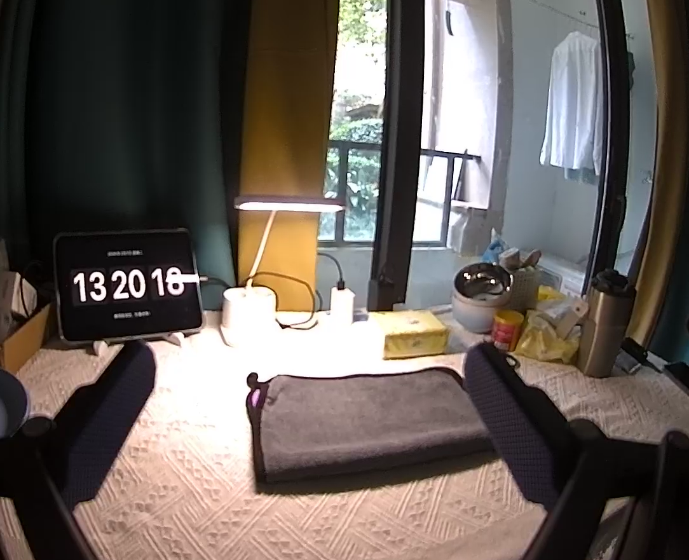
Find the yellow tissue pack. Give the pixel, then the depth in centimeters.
(414, 333), 63.2 centimeters
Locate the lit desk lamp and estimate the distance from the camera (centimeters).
(249, 314), 65.2 centimeters
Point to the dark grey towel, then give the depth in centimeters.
(367, 422), 45.8 centimeters
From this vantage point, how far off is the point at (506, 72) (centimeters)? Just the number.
220.6
